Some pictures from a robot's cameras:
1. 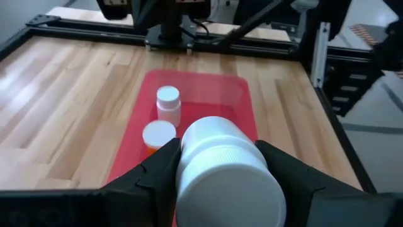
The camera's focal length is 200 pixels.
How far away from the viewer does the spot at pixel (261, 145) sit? 99 mm
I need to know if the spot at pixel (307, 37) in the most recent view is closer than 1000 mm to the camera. yep
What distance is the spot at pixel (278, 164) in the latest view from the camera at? 82 mm
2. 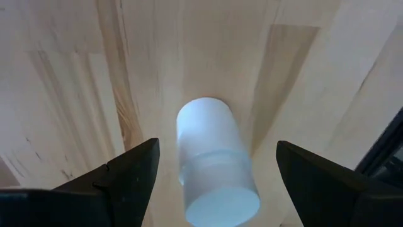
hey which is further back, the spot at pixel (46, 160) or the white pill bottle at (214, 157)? the spot at pixel (46, 160)
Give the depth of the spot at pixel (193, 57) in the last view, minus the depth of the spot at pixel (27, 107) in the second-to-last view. -252 mm
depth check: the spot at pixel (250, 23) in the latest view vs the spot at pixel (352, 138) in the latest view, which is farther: the spot at pixel (352, 138) in the latest view
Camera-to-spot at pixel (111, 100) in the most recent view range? 136 mm
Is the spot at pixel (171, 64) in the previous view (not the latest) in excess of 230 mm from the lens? yep
